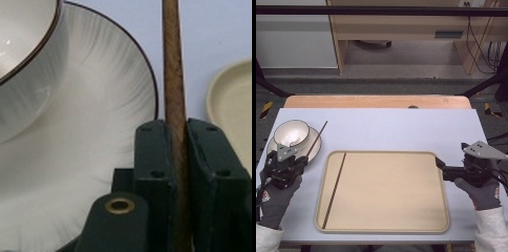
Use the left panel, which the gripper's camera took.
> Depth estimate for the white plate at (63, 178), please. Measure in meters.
Approximately 0.191 m
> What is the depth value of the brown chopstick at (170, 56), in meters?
Approximately 0.122 m
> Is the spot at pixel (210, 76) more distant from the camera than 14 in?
No
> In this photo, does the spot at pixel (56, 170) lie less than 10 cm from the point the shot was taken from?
No
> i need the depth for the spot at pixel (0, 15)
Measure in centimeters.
Approximately 21.4 cm
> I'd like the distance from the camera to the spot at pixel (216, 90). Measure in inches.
Approximately 8.3 in
